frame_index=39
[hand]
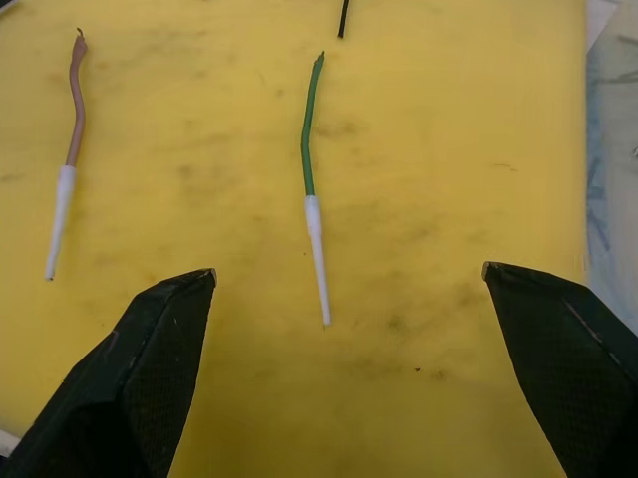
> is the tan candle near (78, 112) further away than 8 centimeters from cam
yep
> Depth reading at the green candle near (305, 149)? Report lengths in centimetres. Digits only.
14.5
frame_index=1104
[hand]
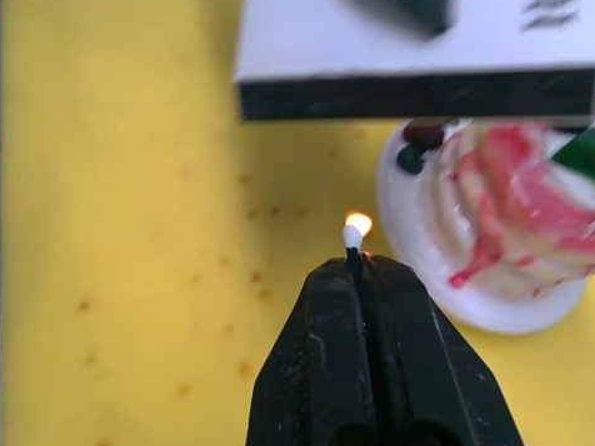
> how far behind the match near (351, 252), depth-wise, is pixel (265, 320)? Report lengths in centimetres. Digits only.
10.1
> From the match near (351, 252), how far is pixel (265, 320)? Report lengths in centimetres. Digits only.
10.9
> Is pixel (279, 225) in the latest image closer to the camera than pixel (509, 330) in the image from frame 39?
nope
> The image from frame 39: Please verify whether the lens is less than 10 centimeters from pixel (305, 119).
nope
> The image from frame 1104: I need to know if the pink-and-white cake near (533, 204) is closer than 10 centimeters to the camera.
nope
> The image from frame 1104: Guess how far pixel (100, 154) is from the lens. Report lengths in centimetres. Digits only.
20.8
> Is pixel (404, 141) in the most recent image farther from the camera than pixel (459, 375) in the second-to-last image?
yep
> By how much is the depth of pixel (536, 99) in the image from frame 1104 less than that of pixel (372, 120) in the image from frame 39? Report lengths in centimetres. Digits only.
5.7
